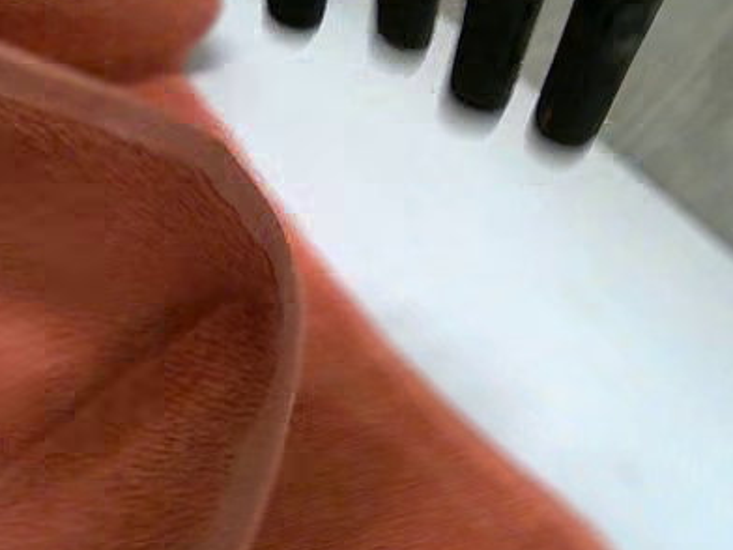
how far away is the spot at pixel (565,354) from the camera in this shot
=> Around 39.5 centimeters.
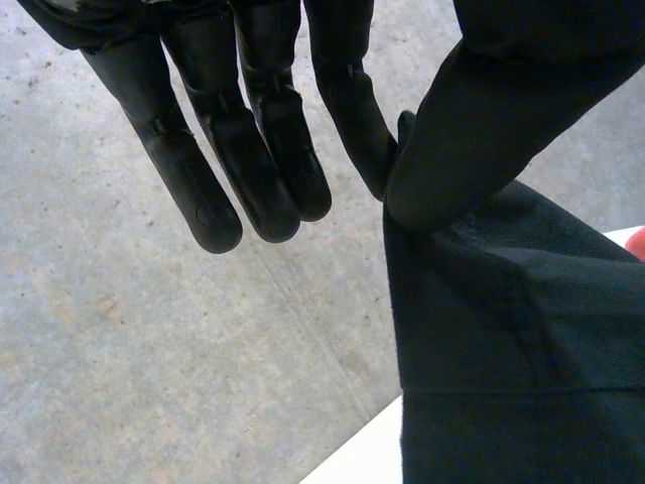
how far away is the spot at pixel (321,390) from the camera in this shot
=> Around 68.3 centimeters.
